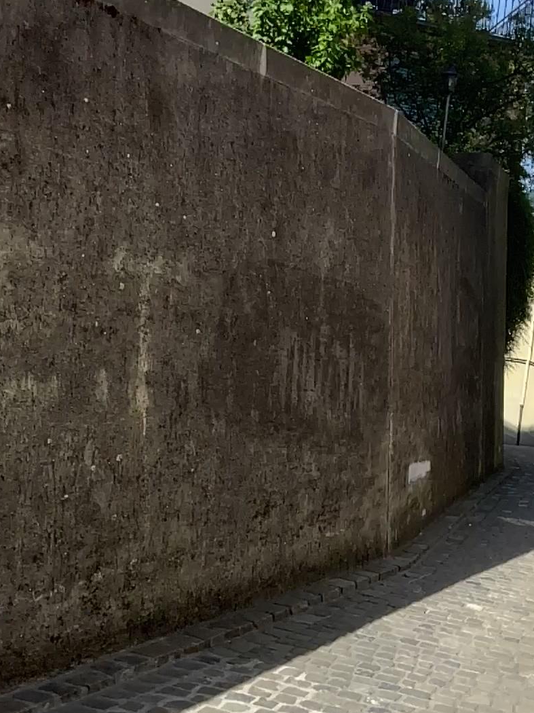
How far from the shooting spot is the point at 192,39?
4.74 metres

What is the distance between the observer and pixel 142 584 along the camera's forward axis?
4.41m

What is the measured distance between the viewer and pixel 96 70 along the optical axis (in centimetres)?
408

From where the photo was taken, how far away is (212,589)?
15.9 feet

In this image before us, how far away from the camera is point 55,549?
395cm

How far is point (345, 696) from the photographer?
13.3 feet

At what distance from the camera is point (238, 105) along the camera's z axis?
502 cm
